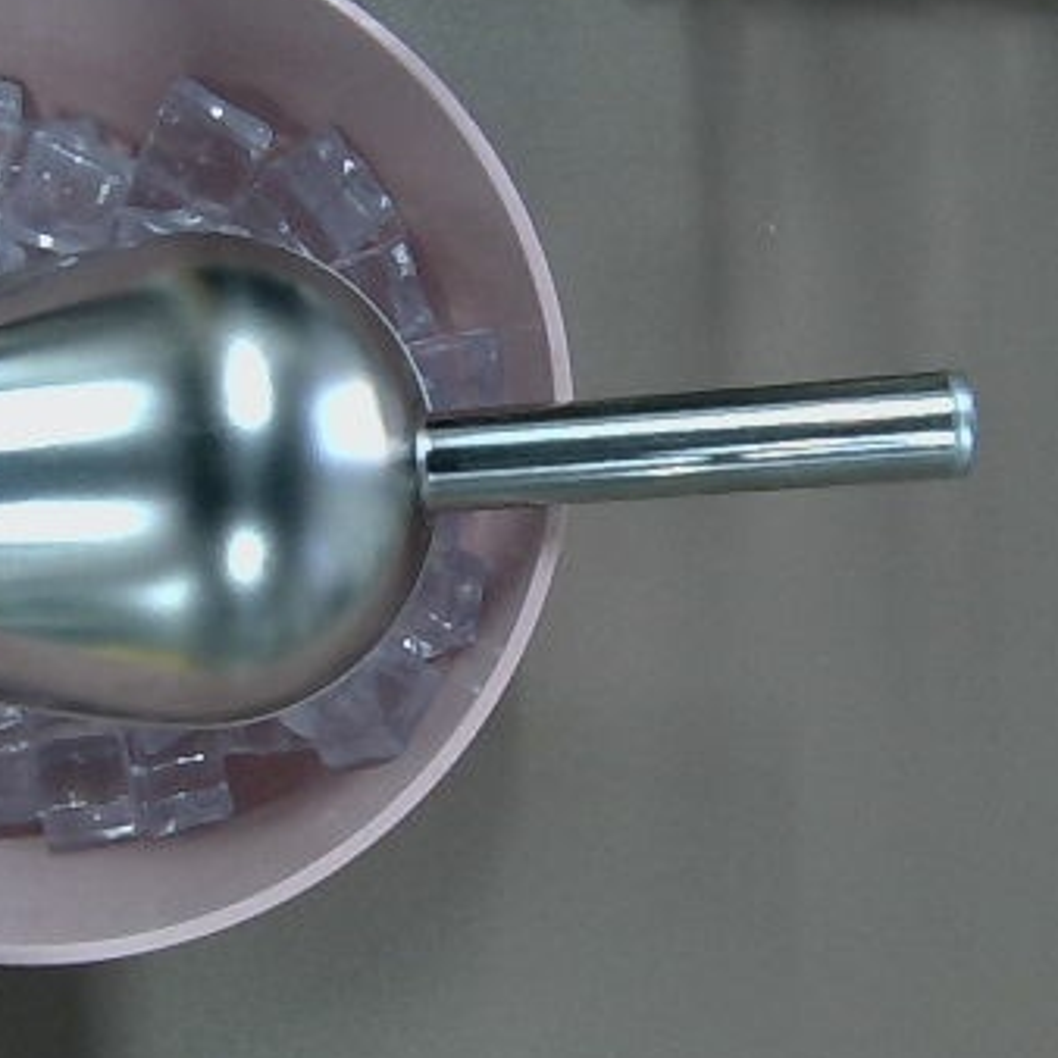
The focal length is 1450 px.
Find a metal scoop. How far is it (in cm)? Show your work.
Pixel: (133, 483)
Edge pixels: (255, 245), (350, 660)
Size in the image = sqrt((350 - 255)^2 + (660 - 245)^2) = 426 px
Real size ≈ 7.8 cm
Distance from the camera = focal length * real size / size in the image = 1450 * 7.8 / 426 = 26.5 cm
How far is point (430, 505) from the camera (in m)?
0.263
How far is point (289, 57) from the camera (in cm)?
30.2
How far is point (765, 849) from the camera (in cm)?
37.0
